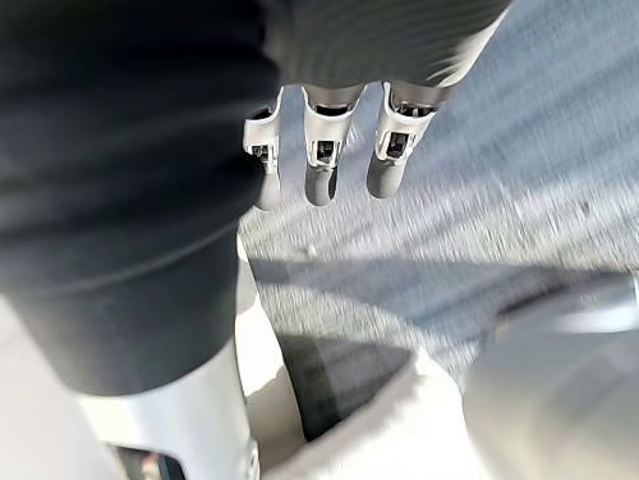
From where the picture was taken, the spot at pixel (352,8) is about 0.069 m away.
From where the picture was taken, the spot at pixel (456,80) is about 0.116 m away.
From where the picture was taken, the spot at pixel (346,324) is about 0.613 m away.
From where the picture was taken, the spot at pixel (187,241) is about 0.059 m away.
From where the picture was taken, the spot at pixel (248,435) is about 0.088 m away.
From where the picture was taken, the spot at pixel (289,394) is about 0.605 m away.
